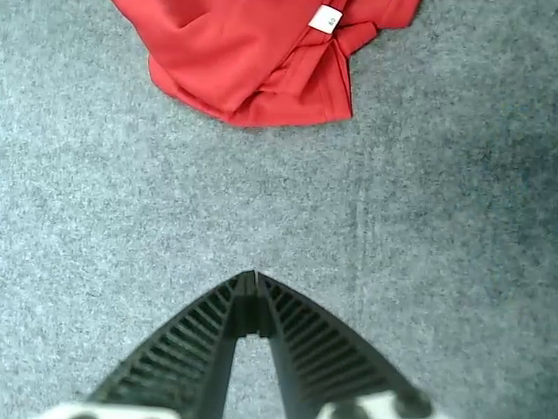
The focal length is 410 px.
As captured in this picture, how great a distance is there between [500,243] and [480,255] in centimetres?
1.4

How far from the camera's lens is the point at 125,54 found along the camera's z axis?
13.53 inches

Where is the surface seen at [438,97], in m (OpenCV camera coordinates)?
(0.103, -0.072, 0.266)

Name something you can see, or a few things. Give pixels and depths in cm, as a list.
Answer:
- red shirt [254,49]: 25.8 cm

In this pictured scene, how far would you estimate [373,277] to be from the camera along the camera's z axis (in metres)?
0.27

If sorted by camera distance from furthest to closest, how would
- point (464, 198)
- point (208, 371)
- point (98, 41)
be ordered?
point (98, 41) > point (464, 198) > point (208, 371)

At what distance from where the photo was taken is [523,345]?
0.24m

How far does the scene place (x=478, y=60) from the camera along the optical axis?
0.857ft

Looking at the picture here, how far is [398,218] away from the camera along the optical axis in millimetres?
268

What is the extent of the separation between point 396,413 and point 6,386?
40.3 cm

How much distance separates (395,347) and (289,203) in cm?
11.8

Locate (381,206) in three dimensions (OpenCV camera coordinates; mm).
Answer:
(68, -2, 272)

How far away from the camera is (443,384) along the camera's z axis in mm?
251

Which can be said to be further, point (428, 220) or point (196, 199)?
point (196, 199)

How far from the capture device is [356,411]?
0.07 metres

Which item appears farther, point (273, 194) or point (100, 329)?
point (100, 329)

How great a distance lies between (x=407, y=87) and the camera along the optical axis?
0.27m

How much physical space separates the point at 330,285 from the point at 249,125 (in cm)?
12.8
